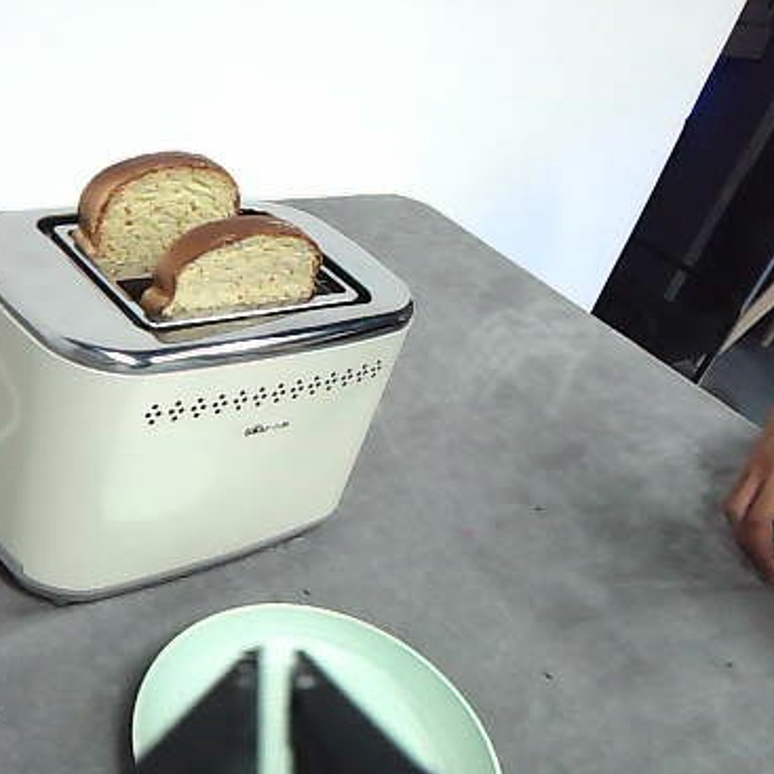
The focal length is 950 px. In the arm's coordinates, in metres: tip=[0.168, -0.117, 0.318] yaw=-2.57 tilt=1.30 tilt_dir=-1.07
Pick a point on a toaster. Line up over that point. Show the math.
Toaster: pixel (165, 416)
Spot straight below the gripper: below the picture
Offset right in the picture ≈ -0.015 m
Offset up in the picture ≈ 0.317 m
Picture right, in the arm's axes = (cos(yaw), sin(yaw)) = (cos(-2.57), sin(-2.57)) = (-0.841, -0.541)
Picture up, in the arm's axes = (-sin(yaw), cos(yaw)) = (0.541, -0.841)
Move = offset right × picture right + offset up × picture up = -0.015 × (-0.841, -0.541) + 0.317 × (0.541, -0.841) = (0.184, -0.258) m
Target = tip + move = (0.168, -0.117) + (0.184, -0.258) = (0.352, -0.375) m
Distance to move = √(0.184² + (-0.258)²) = 0.317 m
Lined up already (within 0.02 m)? 0.317 ≥ 0.02, so no
